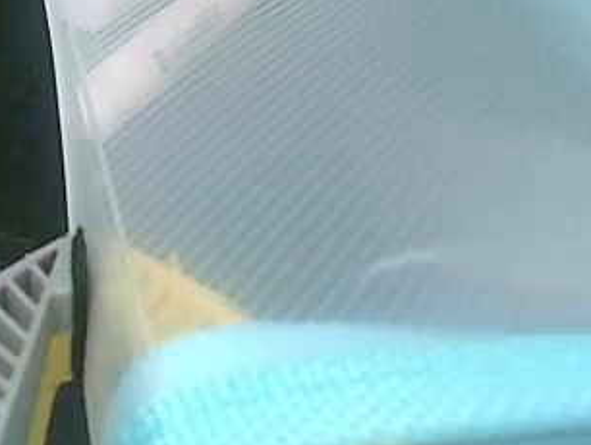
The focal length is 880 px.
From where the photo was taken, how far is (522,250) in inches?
8.15

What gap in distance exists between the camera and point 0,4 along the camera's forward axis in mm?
247

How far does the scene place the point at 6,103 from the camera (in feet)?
0.812

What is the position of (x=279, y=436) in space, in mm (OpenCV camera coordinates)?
(-2, 21, 90)

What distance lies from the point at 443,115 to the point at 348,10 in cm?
4.1

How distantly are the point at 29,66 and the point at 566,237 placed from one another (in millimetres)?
151

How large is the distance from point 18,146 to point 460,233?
12.7 centimetres

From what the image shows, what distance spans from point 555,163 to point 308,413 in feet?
0.484

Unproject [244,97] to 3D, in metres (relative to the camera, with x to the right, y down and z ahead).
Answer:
(-0.012, -0.031, 0.216)

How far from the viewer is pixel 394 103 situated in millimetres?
224

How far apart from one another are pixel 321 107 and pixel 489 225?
0.048 m

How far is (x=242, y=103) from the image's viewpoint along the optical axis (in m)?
0.215

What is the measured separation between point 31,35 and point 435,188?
12.5 cm

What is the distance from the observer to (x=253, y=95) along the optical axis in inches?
8.55

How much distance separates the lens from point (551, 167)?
0.222 m

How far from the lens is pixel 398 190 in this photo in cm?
21.0

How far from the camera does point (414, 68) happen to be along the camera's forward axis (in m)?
0.231

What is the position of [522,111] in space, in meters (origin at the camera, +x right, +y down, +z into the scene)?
(0.057, -0.028, 0.230)
